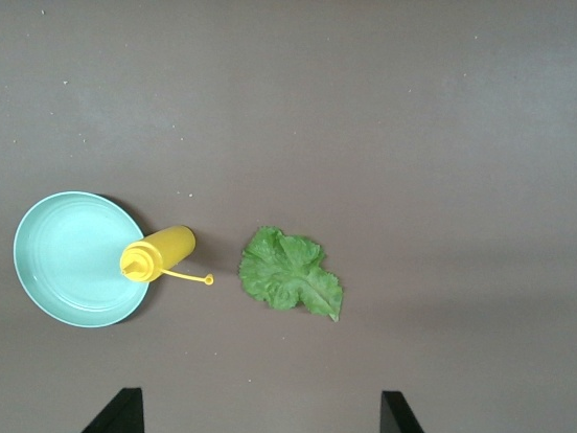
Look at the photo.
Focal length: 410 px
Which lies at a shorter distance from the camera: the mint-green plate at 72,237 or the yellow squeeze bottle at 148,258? yellow squeeze bottle
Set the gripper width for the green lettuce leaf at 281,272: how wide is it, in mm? 140
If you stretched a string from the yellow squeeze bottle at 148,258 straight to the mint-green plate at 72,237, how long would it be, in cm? 22.1
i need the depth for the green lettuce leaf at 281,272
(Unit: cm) 57.4
